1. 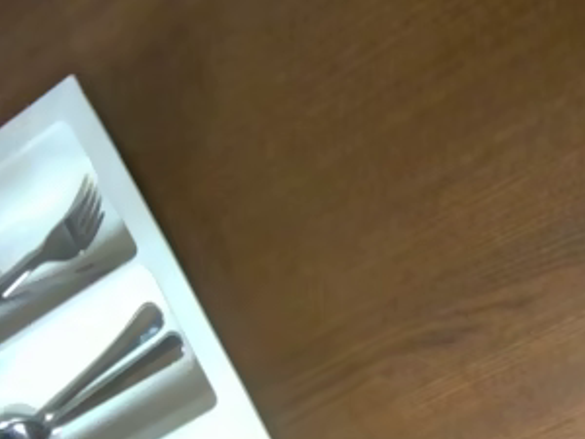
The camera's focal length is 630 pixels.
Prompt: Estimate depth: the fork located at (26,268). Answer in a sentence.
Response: The fork located at (26,268) is at a depth of 48.0 centimeters.

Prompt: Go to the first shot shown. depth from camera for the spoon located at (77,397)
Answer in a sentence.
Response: The camera sees the spoon located at (77,397) at a depth of 46.5 centimeters.

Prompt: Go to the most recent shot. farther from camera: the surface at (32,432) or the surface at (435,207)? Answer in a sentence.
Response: Measured from the camera, the farther of the surface at (32,432) and the surface at (435,207) is the surface at (32,432).

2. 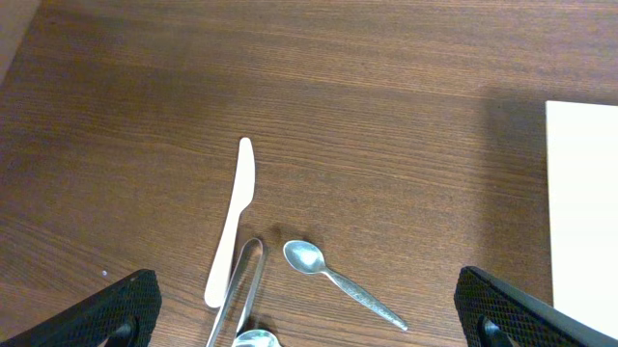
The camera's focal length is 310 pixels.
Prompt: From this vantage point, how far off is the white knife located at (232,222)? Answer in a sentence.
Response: The white knife located at (232,222) appears at a camera distance of 33.0 centimeters.

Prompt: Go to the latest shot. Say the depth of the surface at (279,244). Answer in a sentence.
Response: From where the picture was taken, the surface at (279,244) is about 31.9 centimeters away.

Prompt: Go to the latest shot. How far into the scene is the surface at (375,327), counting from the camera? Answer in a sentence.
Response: The distance from the camera to the surface at (375,327) comes out to 28.6 centimeters.

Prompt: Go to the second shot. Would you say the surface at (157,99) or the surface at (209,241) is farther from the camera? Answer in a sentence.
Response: Between the surface at (157,99) and the surface at (209,241), the greater distance from the camera belongs to the surface at (157,99).

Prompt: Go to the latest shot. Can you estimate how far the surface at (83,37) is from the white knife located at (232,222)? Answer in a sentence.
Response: From the white knife located at (232,222) to the surface at (83,37) it is 35.6 centimeters.

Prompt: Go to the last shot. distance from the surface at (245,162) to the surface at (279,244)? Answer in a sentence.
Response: In the real scene, the surface at (245,162) and the surface at (279,244) are separated by 9.7 centimeters, point to point.

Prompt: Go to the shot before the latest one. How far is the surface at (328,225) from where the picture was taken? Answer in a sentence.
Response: Along the camera's viewing axis, the surface at (328,225) is 40.7 centimeters out.

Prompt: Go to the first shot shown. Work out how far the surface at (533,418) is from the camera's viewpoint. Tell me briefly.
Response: The depth of the surface at (533,418) is 35.9 centimeters.

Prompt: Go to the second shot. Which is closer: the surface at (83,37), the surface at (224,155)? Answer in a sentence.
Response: Looking at the surface at (83,37) and the surface at (224,155), the camera sits closer to the surface at (224,155).

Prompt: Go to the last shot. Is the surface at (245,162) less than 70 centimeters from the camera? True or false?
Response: True

